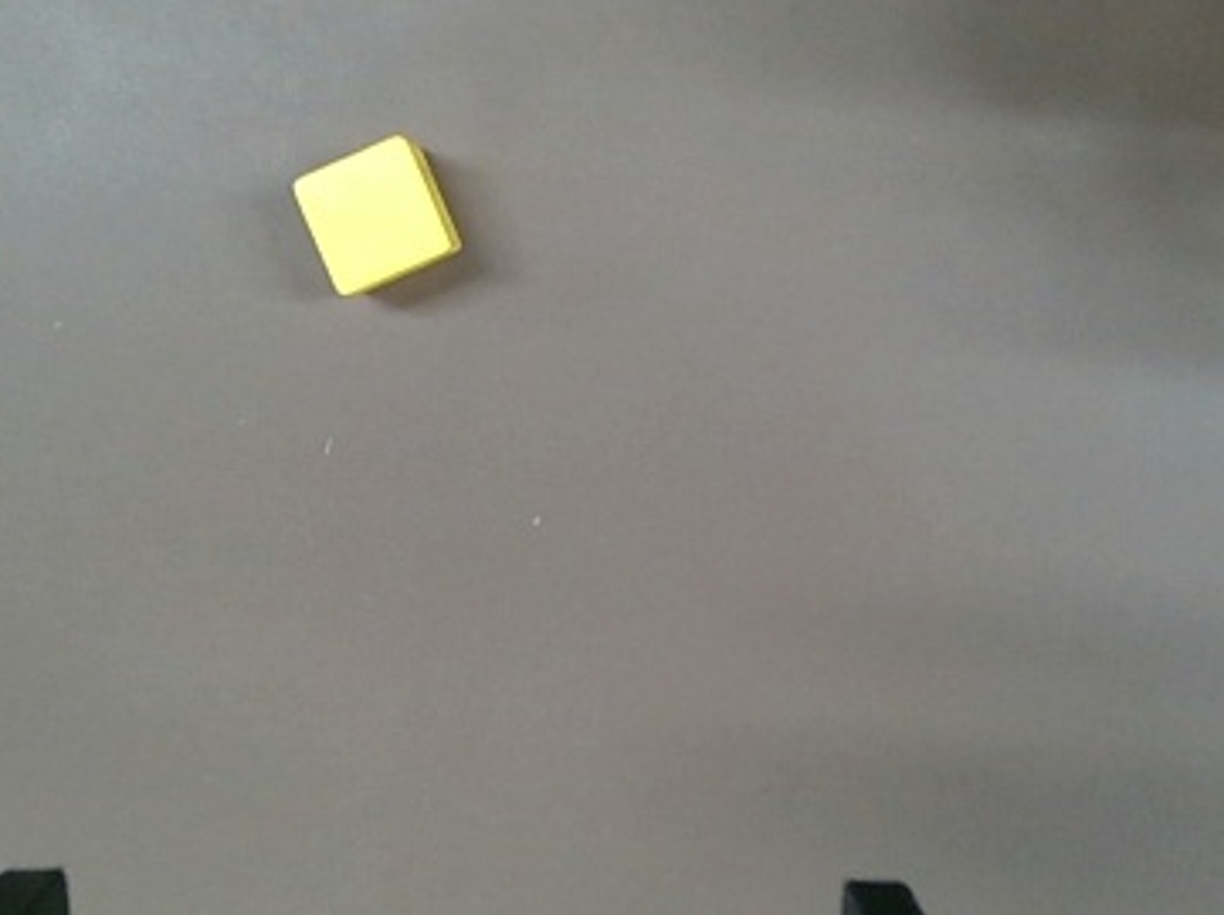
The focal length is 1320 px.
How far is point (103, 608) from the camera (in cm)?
59.3
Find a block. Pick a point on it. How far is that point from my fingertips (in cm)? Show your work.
Where the fingertips would meet: at (467, 913), depth ≈ 16.4 cm
Block: at (381, 215), depth ≈ 51.6 cm
Ahead = object depth − fingertip depth = 51.6 − 16.4 = 35.2 cm
Right of the fingertips ≈ -5.7 cm
Down from the fingertips ≈ -14.7 cm
Total distance = √(ahead² + right² + down²) = √(35.2² + (-5.7)² + (-14.7)²) = 38.6 cm
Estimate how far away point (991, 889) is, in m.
0.600
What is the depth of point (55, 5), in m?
0.557
